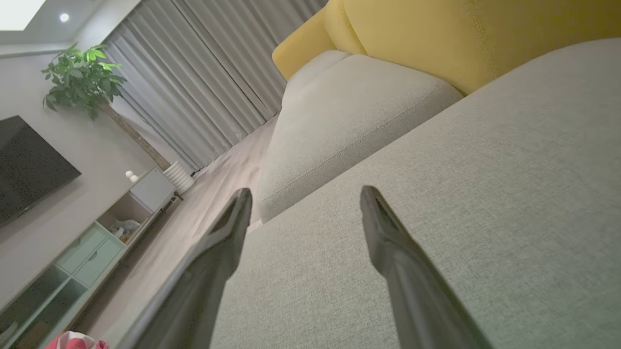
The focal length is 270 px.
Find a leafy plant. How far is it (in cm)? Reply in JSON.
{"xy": [80, 79], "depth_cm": 267.6}
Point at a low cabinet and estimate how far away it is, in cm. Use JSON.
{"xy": [88, 251], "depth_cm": 193.3}
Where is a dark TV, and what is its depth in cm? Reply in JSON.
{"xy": [2, 173], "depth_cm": 190.2}
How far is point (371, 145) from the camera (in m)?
0.594
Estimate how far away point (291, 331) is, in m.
0.241
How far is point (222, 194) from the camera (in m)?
2.251
